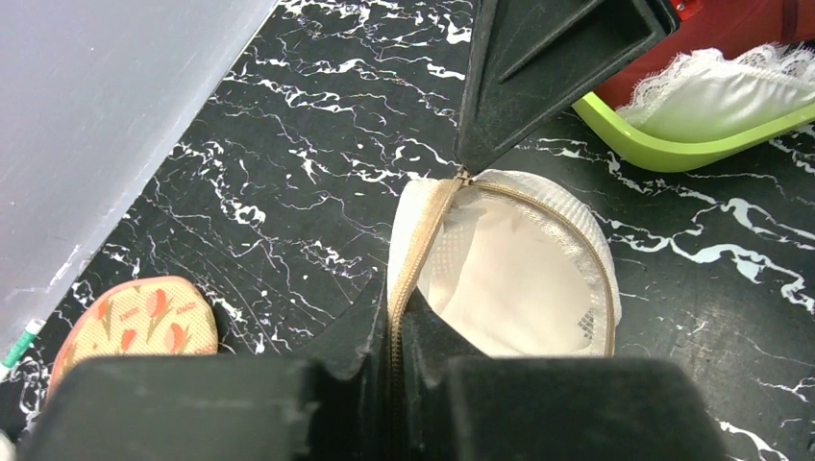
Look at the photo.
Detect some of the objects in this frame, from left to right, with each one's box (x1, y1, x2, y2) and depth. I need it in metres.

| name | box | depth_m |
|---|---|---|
| beige patterned pouch | [49, 277, 218, 396] | 0.423 |
| green plastic basket | [573, 92, 815, 172] | 0.300 |
| white lace cloth | [617, 45, 815, 142] | 0.279 |

